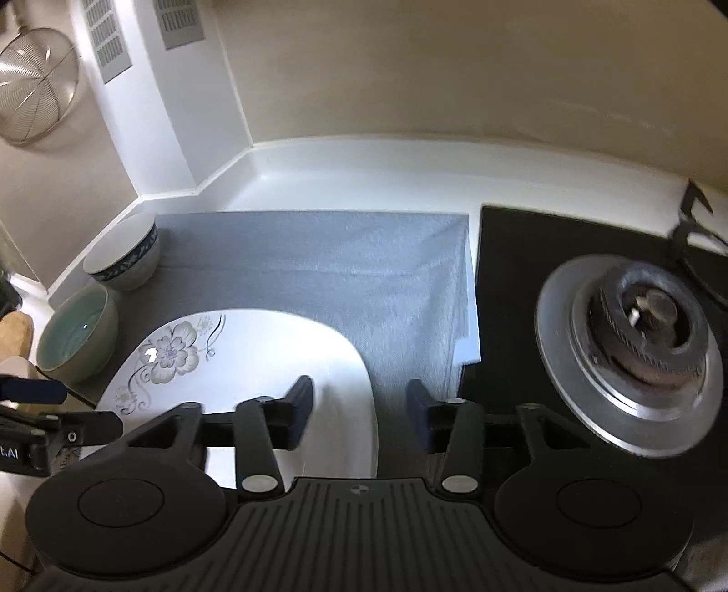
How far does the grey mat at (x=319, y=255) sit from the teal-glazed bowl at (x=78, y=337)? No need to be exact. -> 0.32 meters
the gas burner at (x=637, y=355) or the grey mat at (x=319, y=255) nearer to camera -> the gas burner
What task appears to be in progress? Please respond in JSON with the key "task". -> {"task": "The gripper appears to be positioned over the counter to handle tableware, but the exact task is not clear from this single image."}
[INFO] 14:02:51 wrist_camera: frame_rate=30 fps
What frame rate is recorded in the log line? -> 30 fps
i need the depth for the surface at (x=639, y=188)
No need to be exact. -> 0.33 meters
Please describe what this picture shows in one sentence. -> The picture shows a black gripper above a kitchen counter, with a white floral-patterned plate and two bowls on and beside a grey mat, next to a gas burner on a black hob.
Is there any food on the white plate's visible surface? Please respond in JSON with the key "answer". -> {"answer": "no"}
